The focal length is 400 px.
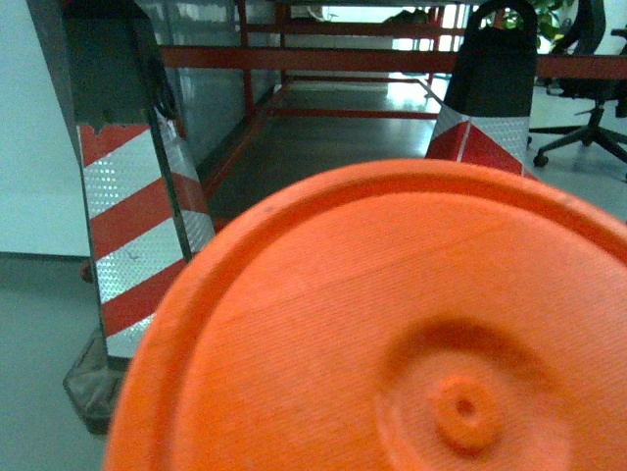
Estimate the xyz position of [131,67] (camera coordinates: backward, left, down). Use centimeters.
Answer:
(-51.0, 24.6, -23.0)

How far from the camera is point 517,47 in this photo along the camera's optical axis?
54.8cm

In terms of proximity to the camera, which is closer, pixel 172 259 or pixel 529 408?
pixel 529 408

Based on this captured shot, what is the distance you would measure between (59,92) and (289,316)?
3.037ft

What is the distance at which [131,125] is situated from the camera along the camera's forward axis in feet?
1.762

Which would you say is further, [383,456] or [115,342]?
[115,342]

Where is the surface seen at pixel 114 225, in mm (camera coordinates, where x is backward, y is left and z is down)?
(-593, 313, -30)

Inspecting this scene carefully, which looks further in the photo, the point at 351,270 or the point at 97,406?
the point at 97,406

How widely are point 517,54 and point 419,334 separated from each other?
0.606 m

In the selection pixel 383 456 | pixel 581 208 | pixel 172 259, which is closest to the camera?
pixel 383 456

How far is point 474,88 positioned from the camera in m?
0.566

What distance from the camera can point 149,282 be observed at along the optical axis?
639 mm

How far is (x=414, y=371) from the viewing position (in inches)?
2.84

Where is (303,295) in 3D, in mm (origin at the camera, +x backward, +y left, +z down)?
(-82, 4, 11)

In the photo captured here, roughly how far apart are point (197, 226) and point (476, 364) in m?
0.643

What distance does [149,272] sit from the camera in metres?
0.631

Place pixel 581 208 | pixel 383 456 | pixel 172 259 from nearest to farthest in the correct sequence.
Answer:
pixel 383 456 < pixel 581 208 < pixel 172 259

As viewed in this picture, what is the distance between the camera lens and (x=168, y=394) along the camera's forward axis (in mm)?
72

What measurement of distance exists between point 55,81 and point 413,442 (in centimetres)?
95.0

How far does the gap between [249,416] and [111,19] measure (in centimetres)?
58.0

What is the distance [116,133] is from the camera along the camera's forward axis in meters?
0.540

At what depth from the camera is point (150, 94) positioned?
0.532 meters

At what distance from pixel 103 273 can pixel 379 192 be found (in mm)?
642
